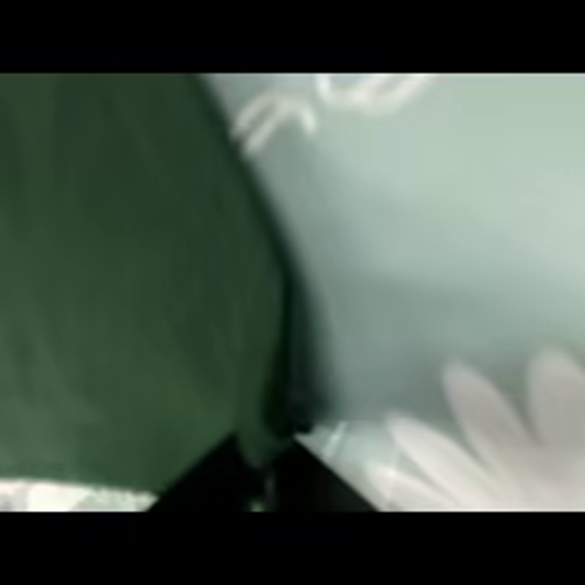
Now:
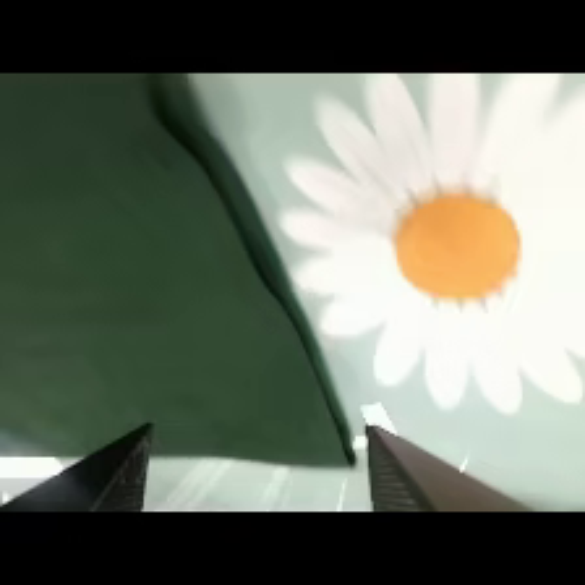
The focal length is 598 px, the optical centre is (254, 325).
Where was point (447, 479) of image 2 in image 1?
on the gripper
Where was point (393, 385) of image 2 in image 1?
out of view
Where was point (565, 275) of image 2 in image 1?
out of view
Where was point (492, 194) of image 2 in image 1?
out of view
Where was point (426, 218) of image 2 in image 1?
out of view
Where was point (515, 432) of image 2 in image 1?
out of view
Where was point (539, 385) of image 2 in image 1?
out of view
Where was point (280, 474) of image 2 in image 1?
out of view
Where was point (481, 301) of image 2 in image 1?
out of view
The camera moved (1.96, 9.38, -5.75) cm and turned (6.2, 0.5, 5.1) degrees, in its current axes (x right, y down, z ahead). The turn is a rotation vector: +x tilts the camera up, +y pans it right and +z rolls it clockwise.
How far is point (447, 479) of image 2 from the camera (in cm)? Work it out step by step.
Match in image 1: it moves with the camera, so can't triangulate
Estimated depth ≈ 14.9 cm
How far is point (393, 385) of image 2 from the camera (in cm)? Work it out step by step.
Match in image 1: out of view, so can't triangulate
Estimated depth ≈ 23.8 cm
